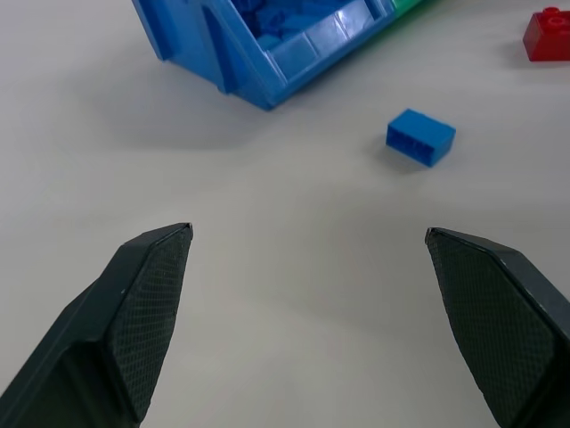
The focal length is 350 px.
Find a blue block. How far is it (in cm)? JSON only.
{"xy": [424, 138], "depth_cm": 19.8}
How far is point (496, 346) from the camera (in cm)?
7.0
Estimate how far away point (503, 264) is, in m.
0.07
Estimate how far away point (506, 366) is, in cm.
6.7
